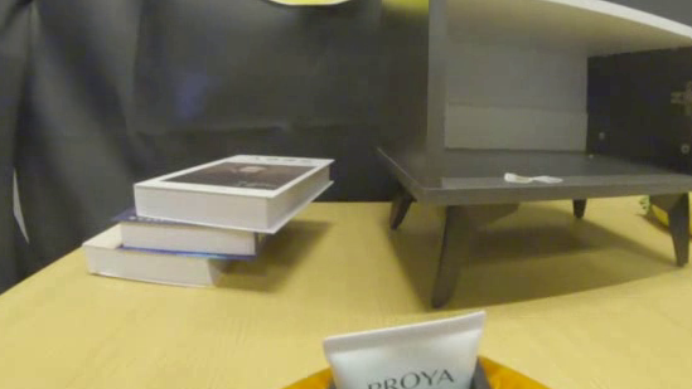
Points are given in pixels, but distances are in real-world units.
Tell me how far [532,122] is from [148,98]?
29.60 inches

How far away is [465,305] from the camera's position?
391 mm

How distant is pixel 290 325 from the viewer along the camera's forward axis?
0.37 meters

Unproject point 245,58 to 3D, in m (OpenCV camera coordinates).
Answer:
(-0.215, -0.310, 0.767)

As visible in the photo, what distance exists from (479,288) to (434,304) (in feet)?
0.21

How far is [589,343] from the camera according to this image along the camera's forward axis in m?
0.29

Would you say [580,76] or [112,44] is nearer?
[580,76]

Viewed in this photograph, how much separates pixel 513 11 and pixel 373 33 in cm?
45.9

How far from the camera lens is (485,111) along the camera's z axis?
581mm

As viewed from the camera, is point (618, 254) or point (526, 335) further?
point (618, 254)

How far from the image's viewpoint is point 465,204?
323mm

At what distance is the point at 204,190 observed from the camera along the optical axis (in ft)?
1.29

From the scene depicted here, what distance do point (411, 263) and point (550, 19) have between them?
0.38 m

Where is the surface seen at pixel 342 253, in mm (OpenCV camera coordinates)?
(-7, 92, 546)

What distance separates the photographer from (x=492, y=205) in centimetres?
35.6

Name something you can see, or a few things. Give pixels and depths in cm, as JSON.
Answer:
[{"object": "white shelf", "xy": [572, 15], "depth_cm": 33.0}, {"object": "wooden table", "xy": [131, 349], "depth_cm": 30.5}, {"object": "dark cabinet", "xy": [484, 3], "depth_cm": 33.5}]

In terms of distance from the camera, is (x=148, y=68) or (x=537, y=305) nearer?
(x=537, y=305)

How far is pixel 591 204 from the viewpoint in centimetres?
71.9
